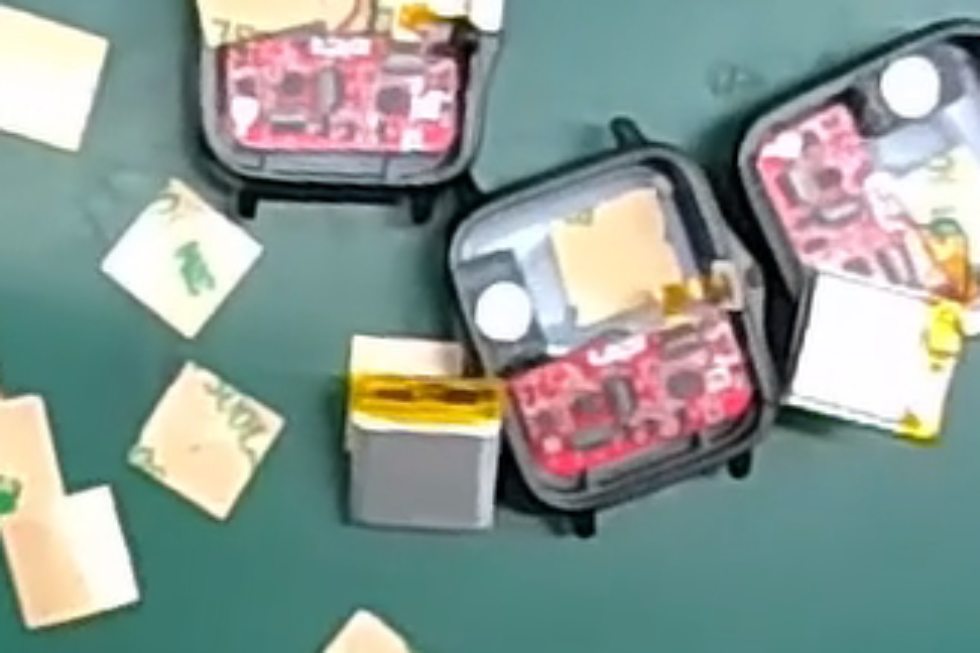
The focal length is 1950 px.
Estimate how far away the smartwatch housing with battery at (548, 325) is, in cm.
25.5
